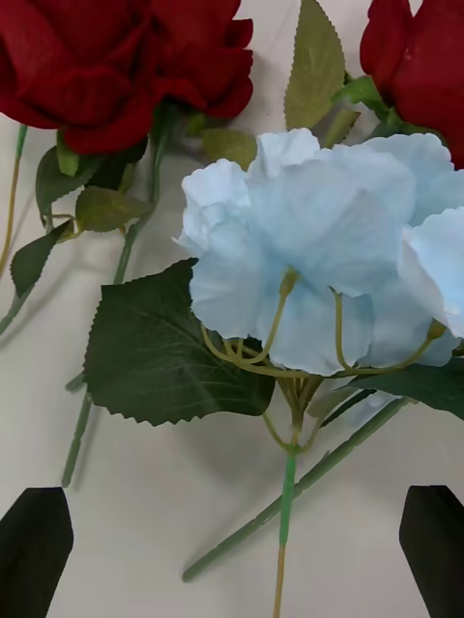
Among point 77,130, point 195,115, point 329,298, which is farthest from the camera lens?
point 195,115

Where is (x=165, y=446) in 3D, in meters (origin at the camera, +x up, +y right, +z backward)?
(-0.083, -0.037, -0.230)

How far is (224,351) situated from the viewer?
14.0cm

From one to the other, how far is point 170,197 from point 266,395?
0.153 meters

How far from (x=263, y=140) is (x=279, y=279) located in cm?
7.2

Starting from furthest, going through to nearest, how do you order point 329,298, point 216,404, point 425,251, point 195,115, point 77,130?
point 195,115
point 77,130
point 216,404
point 329,298
point 425,251

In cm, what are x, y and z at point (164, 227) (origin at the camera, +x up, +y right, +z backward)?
(5.4, -4.0, -24.5)

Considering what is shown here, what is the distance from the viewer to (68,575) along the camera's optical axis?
0.245 m

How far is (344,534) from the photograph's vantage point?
191 mm

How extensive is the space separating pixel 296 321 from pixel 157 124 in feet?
0.588

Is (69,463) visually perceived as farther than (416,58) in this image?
Yes

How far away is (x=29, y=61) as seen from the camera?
0.162 metres

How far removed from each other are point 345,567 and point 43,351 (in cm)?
22.9

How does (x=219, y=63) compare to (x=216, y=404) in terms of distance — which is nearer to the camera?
(x=216, y=404)

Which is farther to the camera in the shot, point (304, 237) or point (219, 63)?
point (219, 63)

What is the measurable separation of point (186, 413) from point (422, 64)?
0.164m

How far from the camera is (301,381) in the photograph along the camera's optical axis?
0.453 ft

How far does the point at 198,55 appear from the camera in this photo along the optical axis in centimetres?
19.6

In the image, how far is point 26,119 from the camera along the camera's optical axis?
0.175 metres

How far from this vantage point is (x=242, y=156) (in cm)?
22.4

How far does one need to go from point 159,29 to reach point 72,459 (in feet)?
0.835

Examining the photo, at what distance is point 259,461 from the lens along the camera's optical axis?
8.26 inches

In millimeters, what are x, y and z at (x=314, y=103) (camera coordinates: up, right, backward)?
(108, 46, -196)
